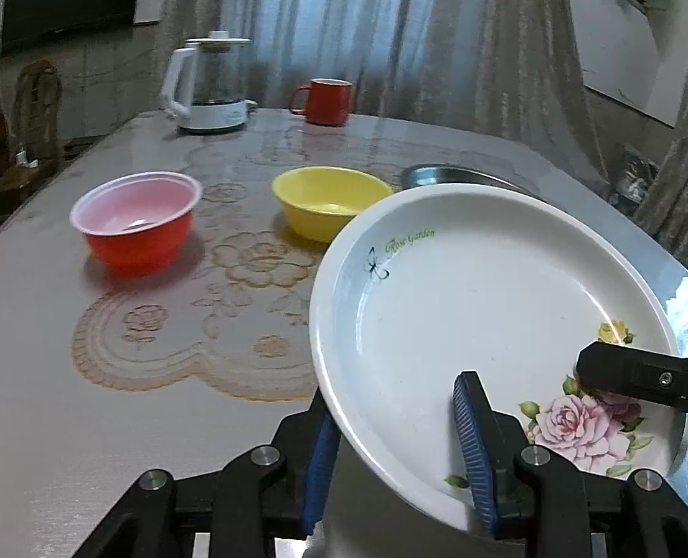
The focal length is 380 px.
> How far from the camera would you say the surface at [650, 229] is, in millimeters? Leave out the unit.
1885
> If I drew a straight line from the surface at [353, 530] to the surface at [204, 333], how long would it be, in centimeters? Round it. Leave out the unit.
16
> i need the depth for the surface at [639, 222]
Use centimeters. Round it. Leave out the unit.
196
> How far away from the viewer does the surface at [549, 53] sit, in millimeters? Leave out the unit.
1502
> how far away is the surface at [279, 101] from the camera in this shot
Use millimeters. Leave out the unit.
1727
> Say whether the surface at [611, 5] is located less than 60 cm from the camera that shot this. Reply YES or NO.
NO
